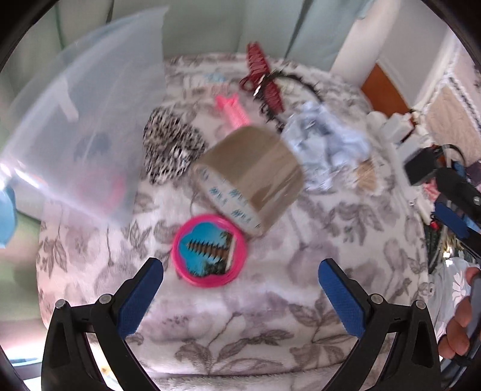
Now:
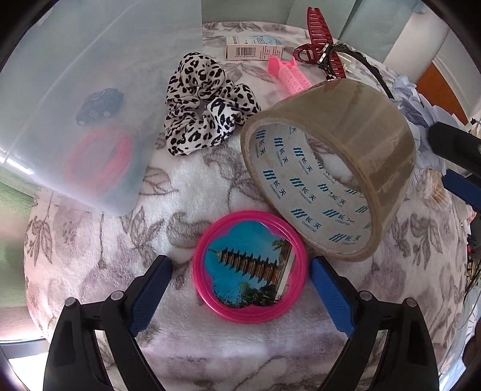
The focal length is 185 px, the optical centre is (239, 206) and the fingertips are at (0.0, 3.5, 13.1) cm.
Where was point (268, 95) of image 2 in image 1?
[216, 129]
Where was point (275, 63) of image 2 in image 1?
[220, 102]
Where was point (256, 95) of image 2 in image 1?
[205, 132]
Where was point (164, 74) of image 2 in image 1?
[138, 117]
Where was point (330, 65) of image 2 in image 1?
[264, 95]
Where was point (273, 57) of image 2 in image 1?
[219, 97]
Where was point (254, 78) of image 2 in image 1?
[206, 116]
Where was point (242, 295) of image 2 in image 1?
[204, 268]
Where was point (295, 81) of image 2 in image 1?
[234, 116]
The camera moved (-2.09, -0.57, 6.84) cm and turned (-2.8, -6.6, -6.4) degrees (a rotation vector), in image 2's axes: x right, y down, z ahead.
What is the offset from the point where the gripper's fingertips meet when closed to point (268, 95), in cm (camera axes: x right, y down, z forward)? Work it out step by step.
Match in image 1: (216, 129)
Lens distortion: too large to triangulate
Depth by eye ≈ 15.3 cm
Right of the camera ≈ 2.8 cm
Down from the camera ≈ -10.7 cm
Offset = (right, down, depth) − fingertips = (2.8, -10.7, 15.3) − (0.0, 3.5, 13.1) = (2.8, -14.2, 2.2) cm
Between the fingers? no
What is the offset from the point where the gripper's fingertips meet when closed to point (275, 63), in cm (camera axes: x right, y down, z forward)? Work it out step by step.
Match in image 1: (220, 102)
Lens distortion: too large to triangulate
Depth by eye ≈ 14.6 cm
Right of the camera ≈ 3.7 cm
Down from the camera ≈ -14.9 cm
Offset = (right, down, depth) − fingertips = (3.7, -14.9, 14.6) − (0.0, 3.5, 13.1) = (3.7, -18.4, 1.5) cm
Between the fingers? no
